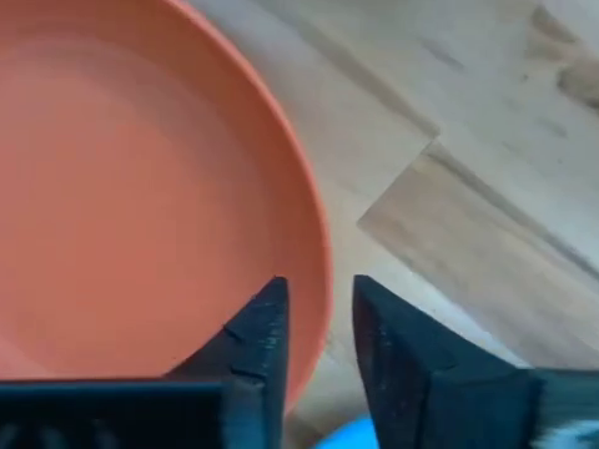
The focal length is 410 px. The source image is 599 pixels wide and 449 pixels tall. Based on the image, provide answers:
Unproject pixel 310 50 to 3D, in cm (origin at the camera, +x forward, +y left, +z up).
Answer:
(13.7, -0.3, 5.9)

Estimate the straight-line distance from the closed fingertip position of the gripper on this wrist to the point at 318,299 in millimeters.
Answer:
32

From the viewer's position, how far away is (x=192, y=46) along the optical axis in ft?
0.415

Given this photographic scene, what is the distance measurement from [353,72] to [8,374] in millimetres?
191

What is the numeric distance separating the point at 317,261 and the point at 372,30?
0.078m

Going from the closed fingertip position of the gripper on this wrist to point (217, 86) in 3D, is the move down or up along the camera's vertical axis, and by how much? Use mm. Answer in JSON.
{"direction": "up", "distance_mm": 64}

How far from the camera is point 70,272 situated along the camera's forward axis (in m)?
0.165

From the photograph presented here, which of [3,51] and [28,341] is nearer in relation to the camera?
[3,51]

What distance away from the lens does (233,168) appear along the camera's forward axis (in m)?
0.143

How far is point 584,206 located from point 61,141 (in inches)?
7.45

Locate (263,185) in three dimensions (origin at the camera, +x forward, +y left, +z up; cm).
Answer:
(14.2, 1.3, 1.4)

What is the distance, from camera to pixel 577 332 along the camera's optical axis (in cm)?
15.7

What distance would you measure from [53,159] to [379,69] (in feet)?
0.410

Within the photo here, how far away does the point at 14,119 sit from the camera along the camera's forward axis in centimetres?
14.6

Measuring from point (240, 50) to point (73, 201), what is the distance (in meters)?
0.087

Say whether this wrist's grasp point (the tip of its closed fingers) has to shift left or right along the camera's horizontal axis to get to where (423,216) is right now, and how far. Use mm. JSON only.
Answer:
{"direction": "right", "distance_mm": 39}

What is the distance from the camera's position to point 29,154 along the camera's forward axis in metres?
0.150

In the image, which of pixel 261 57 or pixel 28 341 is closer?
pixel 261 57

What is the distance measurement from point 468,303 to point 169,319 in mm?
121

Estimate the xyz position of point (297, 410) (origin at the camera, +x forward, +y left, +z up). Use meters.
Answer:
(0.190, 0.001, -0.088)

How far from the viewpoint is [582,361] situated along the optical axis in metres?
0.161

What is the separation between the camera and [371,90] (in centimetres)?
13.9

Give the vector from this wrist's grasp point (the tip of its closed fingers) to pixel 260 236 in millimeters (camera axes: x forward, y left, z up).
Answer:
(40, 21, 14)

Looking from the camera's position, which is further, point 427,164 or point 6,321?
point 6,321

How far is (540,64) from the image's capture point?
0.129 m
